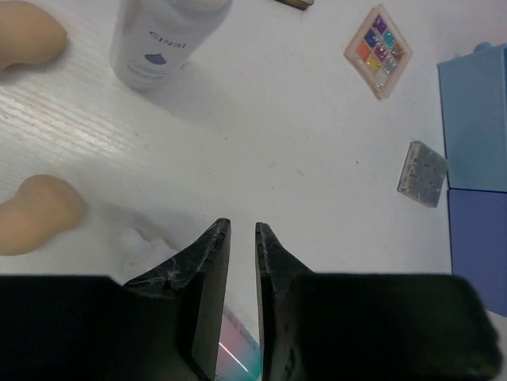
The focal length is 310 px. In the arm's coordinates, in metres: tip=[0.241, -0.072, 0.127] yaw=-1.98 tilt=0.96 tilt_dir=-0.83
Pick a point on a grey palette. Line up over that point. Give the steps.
Grey palette: at (425, 170)
Going straight down, the gripper lands at: (173, 208)
Gap right in the image ≈ 0.304 m
Gap up in the image ≈ 0.038 m
Image right, in the arm's axes = (cos(yaw), sin(yaw)) = (cos(-1.98), sin(-1.98)) = (-0.398, -0.917)
Image up, in the arm's axes = (-sin(yaw), cos(yaw)) = (0.917, -0.398)
Move = gap right * image right + gap up * image up = 0.304 * (-0.398, -0.917) + 0.038 * (0.917, -0.398) = (-0.086, -0.294) m
New position = tip + move = (0.241, -0.072) + (-0.086, -0.294) = (0.155, -0.366) m
Length of the move = sqrt((-0.086)^2 + (-0.294)^2) = 0.306 m
Already lined up (within 0.02 m)? 0.306 >= 0.02, so no
